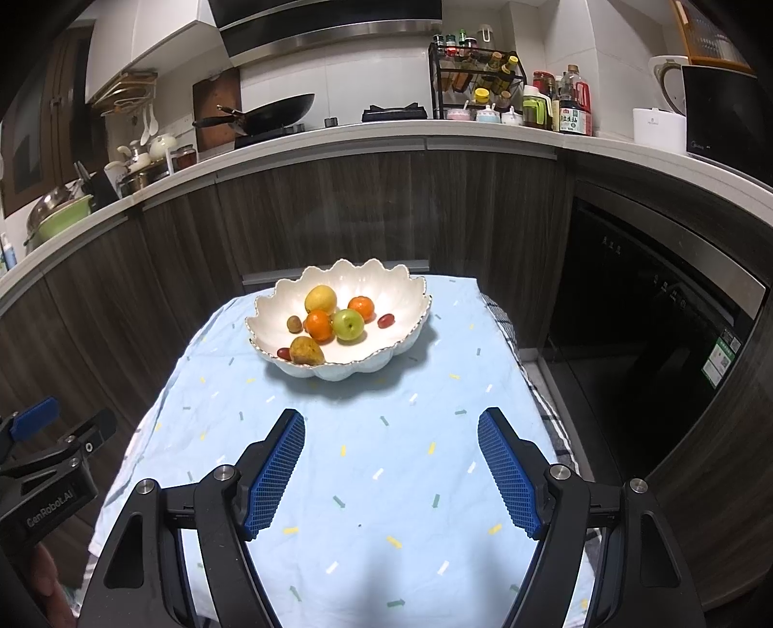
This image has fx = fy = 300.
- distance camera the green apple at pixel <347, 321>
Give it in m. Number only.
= 0.430
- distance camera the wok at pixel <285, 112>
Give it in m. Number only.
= 0.741
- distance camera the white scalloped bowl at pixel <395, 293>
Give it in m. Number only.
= 0.510
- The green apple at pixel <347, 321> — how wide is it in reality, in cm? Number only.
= 4.7
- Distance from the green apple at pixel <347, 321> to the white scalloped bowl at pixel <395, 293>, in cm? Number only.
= 11.9
